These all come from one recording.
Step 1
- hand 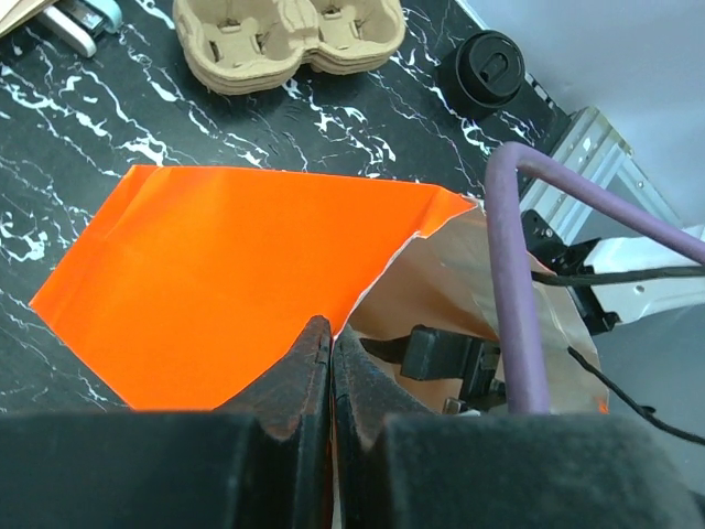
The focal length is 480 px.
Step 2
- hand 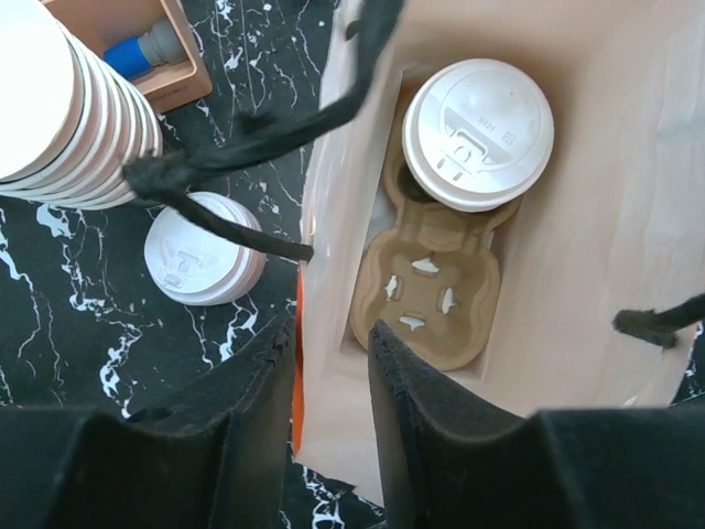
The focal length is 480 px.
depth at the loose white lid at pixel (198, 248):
14.1 in
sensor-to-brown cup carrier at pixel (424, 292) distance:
15.0 in
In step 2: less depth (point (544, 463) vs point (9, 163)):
point (544, 463)
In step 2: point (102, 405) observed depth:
16.0 in
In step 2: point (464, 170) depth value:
11.1 in
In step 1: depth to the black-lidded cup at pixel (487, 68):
21.0 in
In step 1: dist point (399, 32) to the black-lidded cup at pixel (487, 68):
4.8 in
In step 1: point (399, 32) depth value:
18.4 in
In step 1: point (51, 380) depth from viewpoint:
15.1 in
